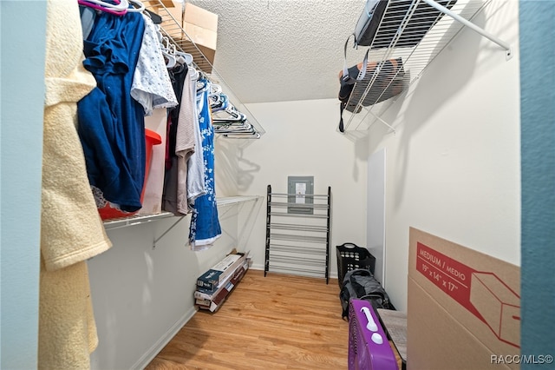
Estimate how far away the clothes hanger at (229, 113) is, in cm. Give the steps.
Edges: (212, 118), (246, 116)
Real size: about 28.7 cm
Size in pixels = sqrt((246 - 212)^2 + (118 - 116)^2) = 34 px
Focal length: about 180 px
Depth = focal length * real size / size in pixels = 180 * 28.7 / 34 = 151.9 cm
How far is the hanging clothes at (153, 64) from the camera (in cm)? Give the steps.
Edges: (139, 12), (167, 108)
Real size: about 32.0 cm
Size in pixels = sqrt((167 - 139)^2 + (108 - 12)^2) = 100 px
Depth = focal length * real size / size in pixels = 180 * 32.0 / 100 = 57.6 cm
